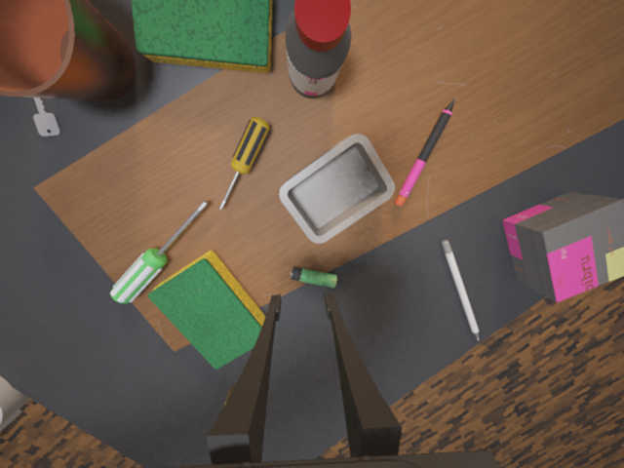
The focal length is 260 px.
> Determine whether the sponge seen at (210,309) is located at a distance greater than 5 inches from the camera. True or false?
True
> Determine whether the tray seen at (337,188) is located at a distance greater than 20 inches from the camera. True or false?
False
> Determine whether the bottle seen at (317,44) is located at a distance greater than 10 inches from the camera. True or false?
False
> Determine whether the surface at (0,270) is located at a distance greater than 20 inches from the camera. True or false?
False
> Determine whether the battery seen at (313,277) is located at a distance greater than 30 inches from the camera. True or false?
False
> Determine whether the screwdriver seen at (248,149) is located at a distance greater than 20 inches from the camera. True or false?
False
